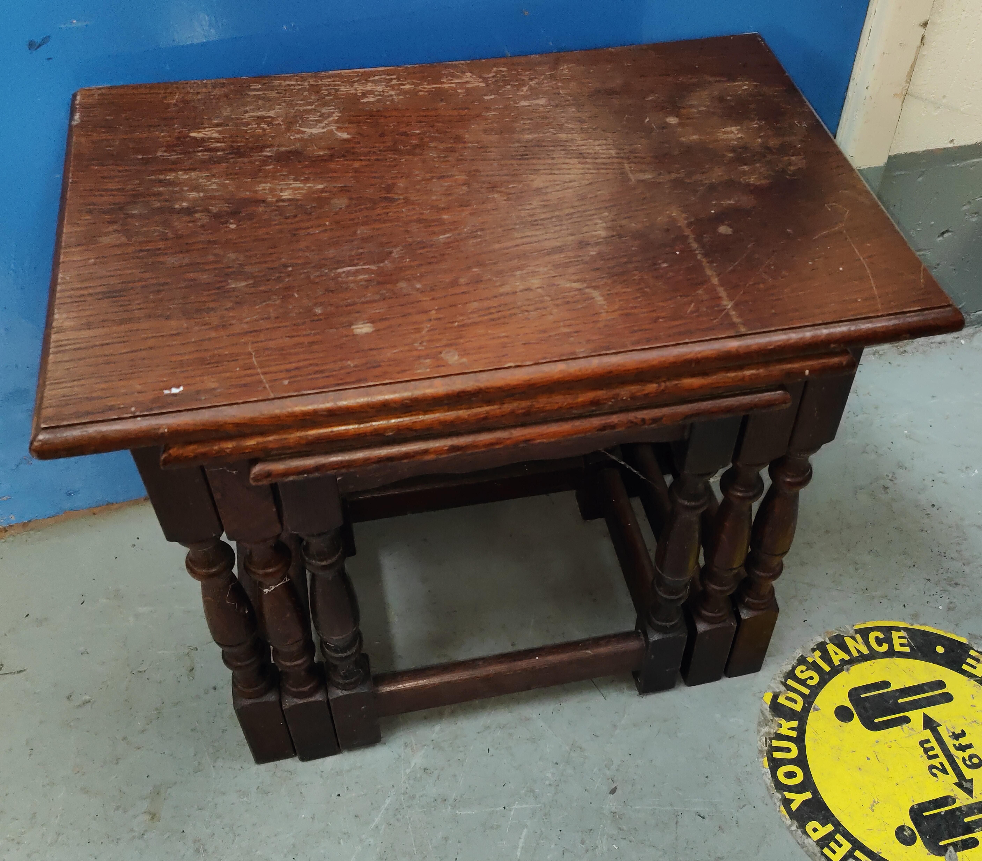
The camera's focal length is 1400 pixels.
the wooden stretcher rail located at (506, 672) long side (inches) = 8.7
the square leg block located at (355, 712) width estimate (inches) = 1.5
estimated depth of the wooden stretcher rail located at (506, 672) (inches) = 44.7
